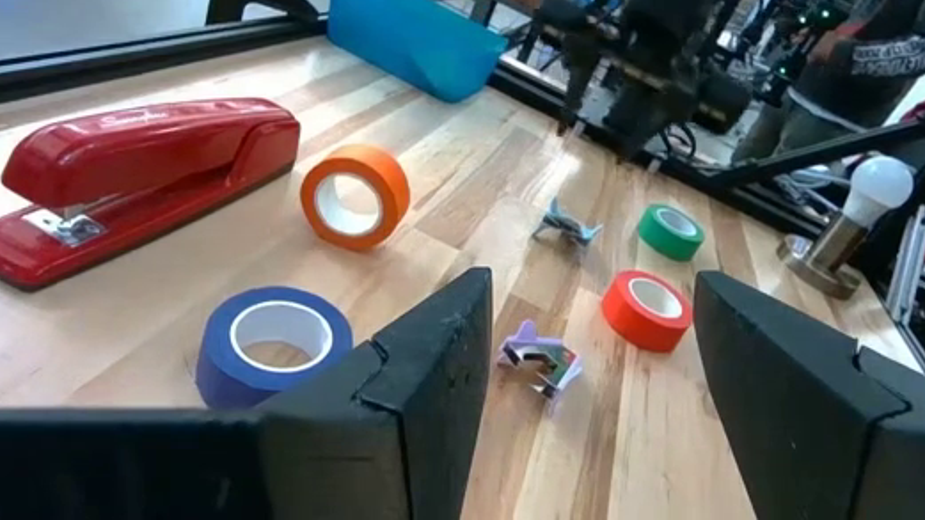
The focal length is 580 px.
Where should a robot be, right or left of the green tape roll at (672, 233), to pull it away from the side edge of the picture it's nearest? Left.
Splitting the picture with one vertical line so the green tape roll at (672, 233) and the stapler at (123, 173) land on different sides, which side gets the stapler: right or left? Left.
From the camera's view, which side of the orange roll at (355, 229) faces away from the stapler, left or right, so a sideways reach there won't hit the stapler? Right.
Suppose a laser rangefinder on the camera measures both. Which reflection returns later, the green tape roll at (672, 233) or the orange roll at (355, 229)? The green tape roll.
